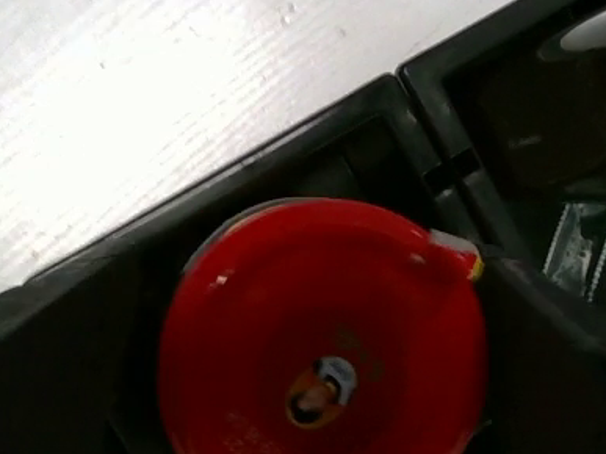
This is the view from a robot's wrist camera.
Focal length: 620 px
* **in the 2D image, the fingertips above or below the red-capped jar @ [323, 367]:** above
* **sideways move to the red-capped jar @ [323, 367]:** 0.006 metres right
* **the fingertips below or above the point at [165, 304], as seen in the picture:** above
